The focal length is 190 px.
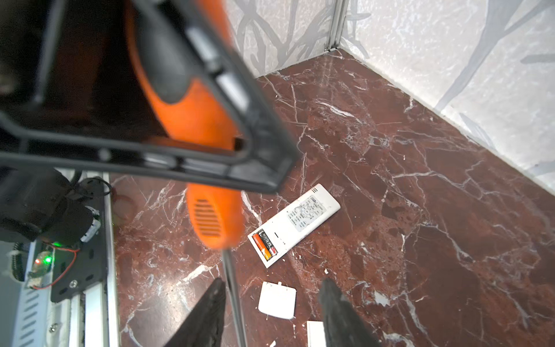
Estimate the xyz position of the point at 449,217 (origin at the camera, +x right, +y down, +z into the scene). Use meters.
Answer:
(0.302, 0.067, 0.328)

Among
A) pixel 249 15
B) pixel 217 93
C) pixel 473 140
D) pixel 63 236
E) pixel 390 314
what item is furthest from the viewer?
pixel 249 15

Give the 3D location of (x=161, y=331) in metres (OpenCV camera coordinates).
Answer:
(-0.147, 0.199, 0.264)

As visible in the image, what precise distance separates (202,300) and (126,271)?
317mm

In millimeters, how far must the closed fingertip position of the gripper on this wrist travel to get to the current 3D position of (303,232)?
224

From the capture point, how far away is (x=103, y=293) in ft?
0.955

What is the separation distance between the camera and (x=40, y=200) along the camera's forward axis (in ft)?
0.793

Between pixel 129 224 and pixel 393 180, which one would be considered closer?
pixel 129 224

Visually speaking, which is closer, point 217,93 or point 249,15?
point 217,93

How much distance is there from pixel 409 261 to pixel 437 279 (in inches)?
1.49

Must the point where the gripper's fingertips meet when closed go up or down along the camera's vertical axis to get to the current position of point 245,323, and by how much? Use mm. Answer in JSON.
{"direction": "down", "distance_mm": 138}

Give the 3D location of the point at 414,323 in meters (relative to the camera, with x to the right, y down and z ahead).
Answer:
(0.190, 0.183, 0.257)

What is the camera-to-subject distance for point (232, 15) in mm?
503

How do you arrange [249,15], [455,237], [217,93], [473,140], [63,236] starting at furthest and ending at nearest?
[249,15] → [473,140] → [455,237] → [63,236] → [217,93]

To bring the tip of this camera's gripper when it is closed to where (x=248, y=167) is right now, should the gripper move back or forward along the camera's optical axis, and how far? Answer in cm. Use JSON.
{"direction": "back", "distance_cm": 4.1}

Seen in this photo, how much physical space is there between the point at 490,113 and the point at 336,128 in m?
0.311

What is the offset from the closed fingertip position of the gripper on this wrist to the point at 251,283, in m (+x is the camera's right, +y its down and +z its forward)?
(-0.027, 0.101, 0.195)

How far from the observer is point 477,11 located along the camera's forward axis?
0.371 m

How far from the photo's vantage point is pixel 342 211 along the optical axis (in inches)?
13.46

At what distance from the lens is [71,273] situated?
29.7 centimetres

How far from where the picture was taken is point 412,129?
434 millimetres

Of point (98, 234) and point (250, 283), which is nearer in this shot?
point (250, 283)

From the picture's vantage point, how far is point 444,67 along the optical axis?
44.5 cm

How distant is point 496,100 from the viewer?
1.285 feet

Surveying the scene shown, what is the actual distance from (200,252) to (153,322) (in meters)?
0.099

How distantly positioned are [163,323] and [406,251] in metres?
0.369

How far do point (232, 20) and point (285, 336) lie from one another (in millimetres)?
641
